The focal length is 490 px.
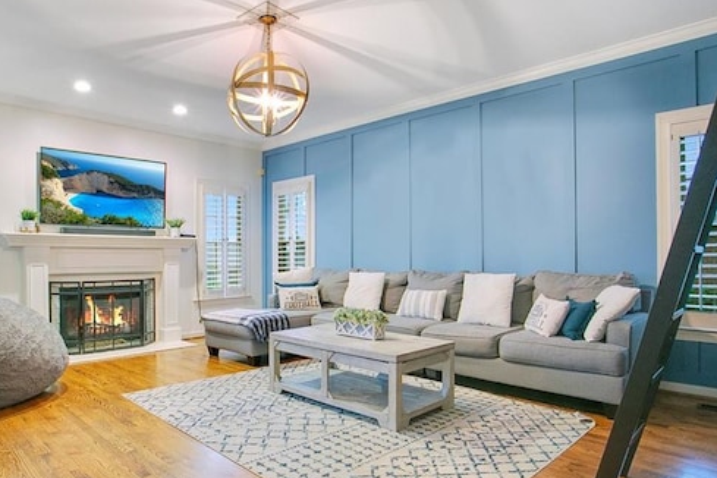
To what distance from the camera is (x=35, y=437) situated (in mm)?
2749

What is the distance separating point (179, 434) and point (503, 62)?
4.00 m

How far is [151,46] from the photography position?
12.8ft

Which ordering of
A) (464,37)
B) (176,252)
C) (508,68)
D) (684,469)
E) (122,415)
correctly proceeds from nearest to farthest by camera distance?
1. (684,469)
2. (122,415)
3. (464,37)
4. (508,68)
5. (176,252)

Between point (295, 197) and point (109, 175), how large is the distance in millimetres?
2444

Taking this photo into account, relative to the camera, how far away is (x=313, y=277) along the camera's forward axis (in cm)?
613

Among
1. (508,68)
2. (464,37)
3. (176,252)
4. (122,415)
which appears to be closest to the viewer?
(122,415)

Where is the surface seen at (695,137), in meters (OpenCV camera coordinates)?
(2.52, -0.76, 3.94)

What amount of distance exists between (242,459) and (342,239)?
4.02 meters

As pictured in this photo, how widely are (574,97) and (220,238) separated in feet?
15.1

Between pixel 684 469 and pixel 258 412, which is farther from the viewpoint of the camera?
pixel 258 412

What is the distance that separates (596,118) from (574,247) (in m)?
1.12

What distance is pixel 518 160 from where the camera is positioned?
16.0ft

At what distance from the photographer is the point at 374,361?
3093mm

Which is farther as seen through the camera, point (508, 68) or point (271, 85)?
point (508, 68)

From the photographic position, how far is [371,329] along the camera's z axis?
3.49 m

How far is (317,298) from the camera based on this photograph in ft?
18.6

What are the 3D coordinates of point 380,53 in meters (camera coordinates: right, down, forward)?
(0.17, -1.57, 4.24)

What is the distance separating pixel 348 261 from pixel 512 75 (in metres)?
2.82

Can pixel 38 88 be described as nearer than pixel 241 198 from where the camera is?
Yes

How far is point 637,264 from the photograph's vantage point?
4172mm

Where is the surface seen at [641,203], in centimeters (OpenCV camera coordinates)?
(228, -28, 417)

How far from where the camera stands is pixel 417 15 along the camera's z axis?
11.7 feet
